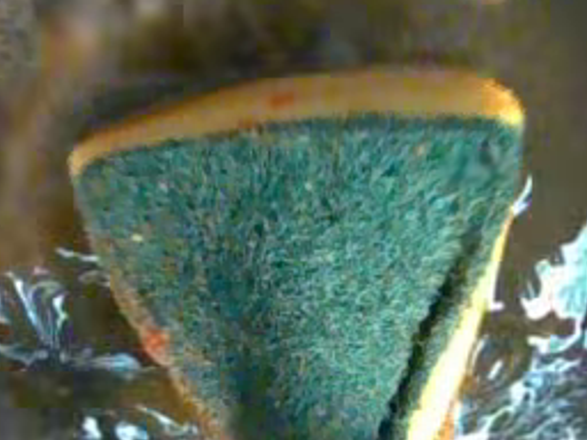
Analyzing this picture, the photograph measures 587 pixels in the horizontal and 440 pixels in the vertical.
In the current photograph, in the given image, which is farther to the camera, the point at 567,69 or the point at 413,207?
the point at 567,69

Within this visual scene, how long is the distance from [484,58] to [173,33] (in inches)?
1.64

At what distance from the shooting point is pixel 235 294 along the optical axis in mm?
85

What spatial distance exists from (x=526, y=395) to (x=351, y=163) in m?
0.051

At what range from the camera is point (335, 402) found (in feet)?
0.278

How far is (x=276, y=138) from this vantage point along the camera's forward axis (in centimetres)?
8.3

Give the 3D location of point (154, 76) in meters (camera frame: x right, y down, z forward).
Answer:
(-0.018, -0.019, 0.100)

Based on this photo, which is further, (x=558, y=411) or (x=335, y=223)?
(x=558, y=411)

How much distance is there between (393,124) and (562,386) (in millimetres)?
54

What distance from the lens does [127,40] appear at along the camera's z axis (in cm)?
10.0

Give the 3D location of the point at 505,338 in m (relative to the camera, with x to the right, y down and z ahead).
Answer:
(0.031, 0.017, 0.107)

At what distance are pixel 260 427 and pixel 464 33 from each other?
5.8cm

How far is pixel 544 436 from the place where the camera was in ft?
0.363

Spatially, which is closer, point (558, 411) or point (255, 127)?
point (255, 127)

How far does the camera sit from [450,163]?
0.267 ft

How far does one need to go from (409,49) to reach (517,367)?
49mm

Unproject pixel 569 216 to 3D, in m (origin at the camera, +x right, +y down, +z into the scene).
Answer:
(0.040, 0.000, 0.106)

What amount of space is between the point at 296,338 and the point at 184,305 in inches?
0.53

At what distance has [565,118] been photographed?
0.103 metres

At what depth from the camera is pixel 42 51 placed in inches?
4.06

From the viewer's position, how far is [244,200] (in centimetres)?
8.3
